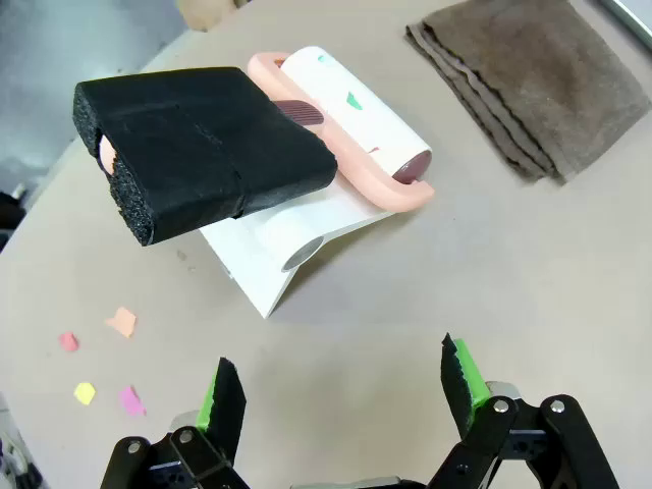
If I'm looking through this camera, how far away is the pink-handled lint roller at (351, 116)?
187 mm.
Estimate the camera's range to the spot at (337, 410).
232 mm.
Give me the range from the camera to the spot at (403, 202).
180 mm.
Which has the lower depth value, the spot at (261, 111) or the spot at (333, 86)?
The spot at (261, 111).
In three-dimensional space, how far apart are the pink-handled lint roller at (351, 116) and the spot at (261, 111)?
58 mm.
